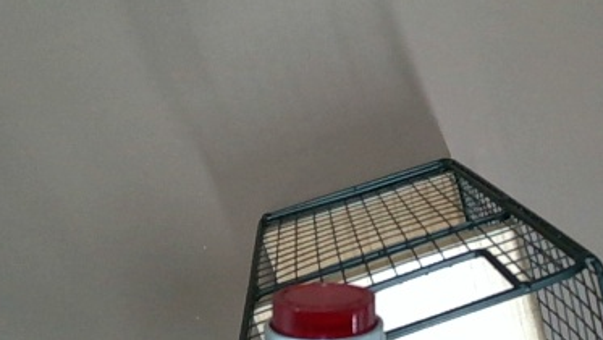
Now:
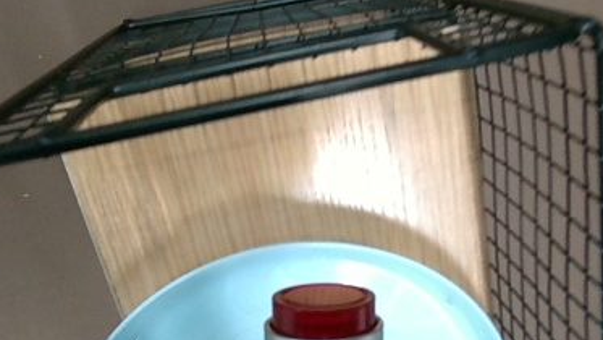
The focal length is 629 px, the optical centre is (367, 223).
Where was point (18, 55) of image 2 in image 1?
[190, 248]
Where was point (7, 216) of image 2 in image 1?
out of view
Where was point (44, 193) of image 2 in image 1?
out of view
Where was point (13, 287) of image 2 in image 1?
out of view
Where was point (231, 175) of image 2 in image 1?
out of view
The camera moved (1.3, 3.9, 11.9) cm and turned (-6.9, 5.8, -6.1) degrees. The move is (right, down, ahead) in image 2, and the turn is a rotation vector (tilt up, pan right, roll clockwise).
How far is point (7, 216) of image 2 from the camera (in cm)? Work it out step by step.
Match in image 1: out of view, so can't triangulate
Depth by eye ≈ 38.3 cm
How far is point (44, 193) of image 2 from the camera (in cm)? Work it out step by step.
Match in image 1: out of view, so can't triangulate
Depth by eye ≈ 38.1 cm
